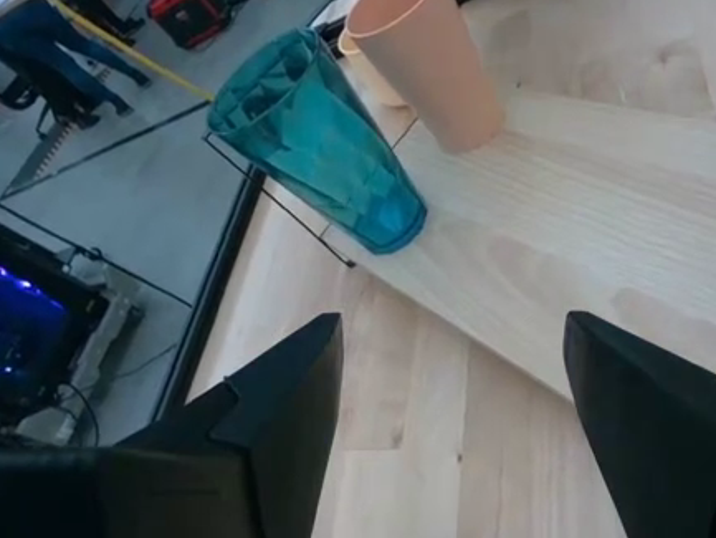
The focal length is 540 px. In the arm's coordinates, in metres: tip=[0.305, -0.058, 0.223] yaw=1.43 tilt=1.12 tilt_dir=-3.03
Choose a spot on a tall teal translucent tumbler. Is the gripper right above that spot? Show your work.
Tall teal translucent tumbler: at (291, 118)
Going straight down, the gripper lands at: (625, 528)
Error right in the picture ≈ -0.108 m
Error up in the picture ≈ 0.198 m
Picture right, in the arm's axes = (cos(yaw), sin(yaw)) = (cos(1.43), sin(1.43)) = (0.140, 0.990)
Picture up, in the arm's axes = (-sin(yaw), cos(yaw)) = (-0.990, 0.140)
Move = error right * picture right + error up * picture up = -0.108 * (0.140, 0.990) + 0.198 * (-0.990, 0.140) = (-0.211, -0.079) m
Goal = tip + move = (0.305, -0.058) + (-0.211, -0.079) = (0.094, -0.137) m
Distance to move = sqrt((-0.211)^2 + (-0.079)^2) = 0.225 m
Lined up (within 0.02 m)? 0.225 >= 0.02, so no
